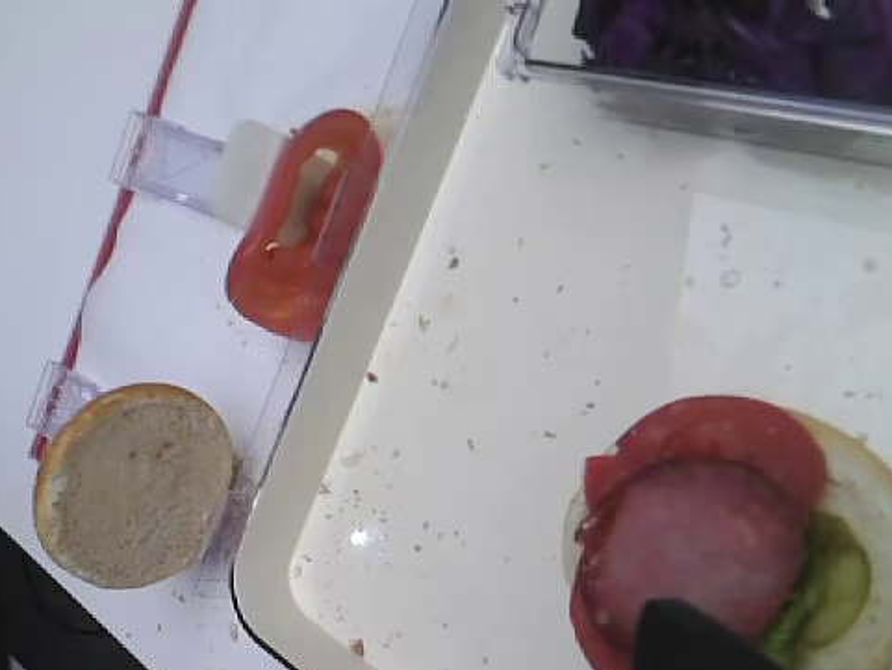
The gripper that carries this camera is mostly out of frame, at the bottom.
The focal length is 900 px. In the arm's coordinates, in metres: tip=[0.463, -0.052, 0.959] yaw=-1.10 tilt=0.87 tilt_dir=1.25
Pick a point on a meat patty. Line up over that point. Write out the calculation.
Meat patty: pixel (703, 533)
Spot straight below the gripper: (735, 633)
Gap right in the image ≈ 0.005 m (as if seen from straight overhead; perspective puts the point's pixel left of the landing spot)
Gap up in the image ≈ 0.027 m
Image right, in the arm's axes = (cos(yaw), sin(yaw)) = (cos(-1.10), sin(-1.10)) = (0.454, -0.891)
Image up, in the arm's axes = (-sin(yaw), cos(yaw)) = (0.891, 0.454)
Move = gap right · image right + gap up · image up = 0.005 · (0.454, -0.891) + 0.027 · (0.891, 0.454) = (0.026, 0.008) m
New position = tip + move = (0.463, -0.052) + (0.026, 0.008) = (0.489, -0.044) m
Length of the move = √(0.026² + 0.008²) = 0.027 m
Lined up before the move (within 0.02 m)? 0.027 ≥ 0.02, so no
